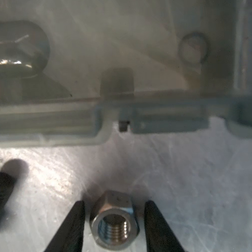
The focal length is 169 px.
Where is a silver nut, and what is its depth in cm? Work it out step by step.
Position in the image: (113, 224)
Edge pixels: (90, 226), (135, 214)
Apparent size = sqrt((135 - 90)^2 + (226 - 214)^2) = 47 px
Physical size ≈ 2.4 cm
Depth = focal length * physical size / apparent size = 169 * 2.4 / 47 = 8.6 cm
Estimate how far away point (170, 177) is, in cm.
9.4
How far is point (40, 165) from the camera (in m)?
0.10
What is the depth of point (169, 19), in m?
0.08
